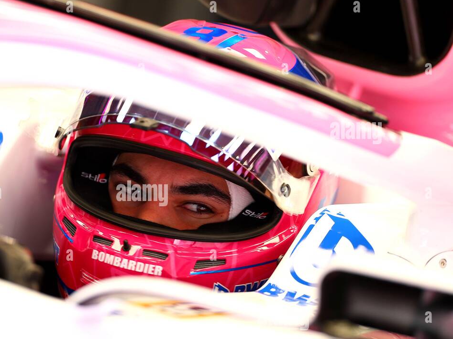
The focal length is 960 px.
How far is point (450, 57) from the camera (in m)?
0.95
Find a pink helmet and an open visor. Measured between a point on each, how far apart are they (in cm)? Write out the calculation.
Pink helmet: at (180, 189), depth: about 94.0 cm
Open visor: at (206, 146), depth: about 87.0 cm
Difference in the image plane: about 4.2 cm
Depth difference = 94.0 - 87.0 = 7.0 cm
Distance = sqrt(difference in the image plane^2 + depth difference^2) = sqrt(4.2^2 + 7.0^2) = 8.2 cm
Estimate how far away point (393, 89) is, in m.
0.99
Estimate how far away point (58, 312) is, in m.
0.66
